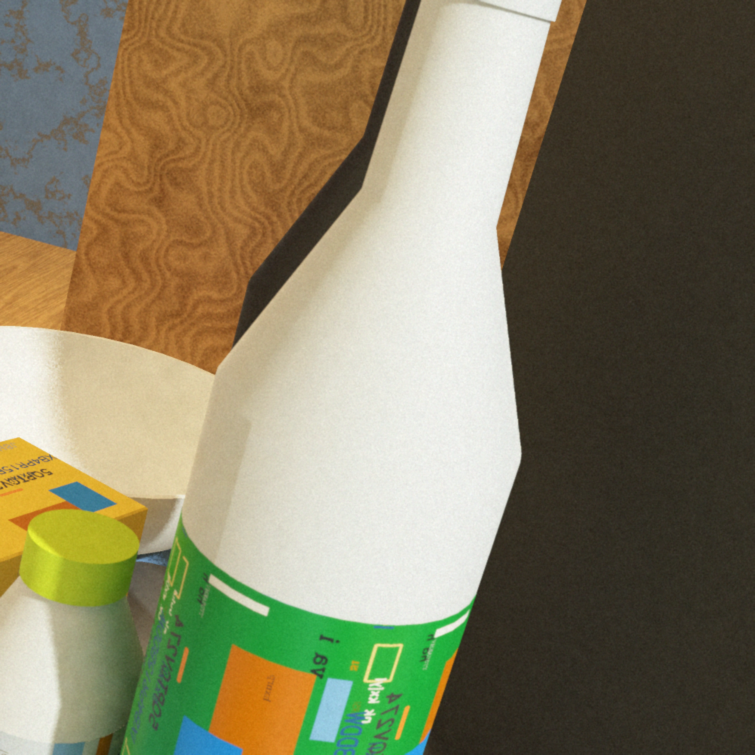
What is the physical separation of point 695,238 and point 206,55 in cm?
56.4

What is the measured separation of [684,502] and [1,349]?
1.289 feet

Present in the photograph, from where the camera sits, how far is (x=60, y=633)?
0.339m

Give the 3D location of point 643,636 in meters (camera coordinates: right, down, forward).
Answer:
(0.089, 0.087, 0.431)

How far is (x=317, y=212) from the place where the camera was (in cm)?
37.2

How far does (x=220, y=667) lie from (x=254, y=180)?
672 millimetres

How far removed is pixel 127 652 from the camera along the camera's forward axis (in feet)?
1.157

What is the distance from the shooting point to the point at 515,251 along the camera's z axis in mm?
512

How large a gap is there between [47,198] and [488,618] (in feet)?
11.711

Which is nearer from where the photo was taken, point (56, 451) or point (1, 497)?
point (1, 497)

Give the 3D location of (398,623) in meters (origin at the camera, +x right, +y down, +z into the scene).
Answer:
(0.005, 0.055, 0.290)

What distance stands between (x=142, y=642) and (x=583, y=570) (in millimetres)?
191

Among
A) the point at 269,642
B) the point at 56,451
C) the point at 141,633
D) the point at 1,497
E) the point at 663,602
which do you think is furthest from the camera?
the point at 56,451

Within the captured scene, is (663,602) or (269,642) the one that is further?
(663,602)

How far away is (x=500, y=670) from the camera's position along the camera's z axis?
0.497 meters

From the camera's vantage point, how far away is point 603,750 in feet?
1.454

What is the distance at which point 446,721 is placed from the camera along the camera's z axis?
526 millimetres

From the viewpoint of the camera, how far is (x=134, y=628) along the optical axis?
0.361 m

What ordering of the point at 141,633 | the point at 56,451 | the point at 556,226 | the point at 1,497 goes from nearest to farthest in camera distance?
the point at 1,497
the point at 556,226
the point at 141,633
the point at 56,451

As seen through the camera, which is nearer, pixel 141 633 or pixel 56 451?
pixel 141 633

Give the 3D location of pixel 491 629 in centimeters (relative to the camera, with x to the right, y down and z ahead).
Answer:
(4.5, 9.9, 50.5)

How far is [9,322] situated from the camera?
10.419 feet

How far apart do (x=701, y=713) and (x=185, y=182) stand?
63.5 cm
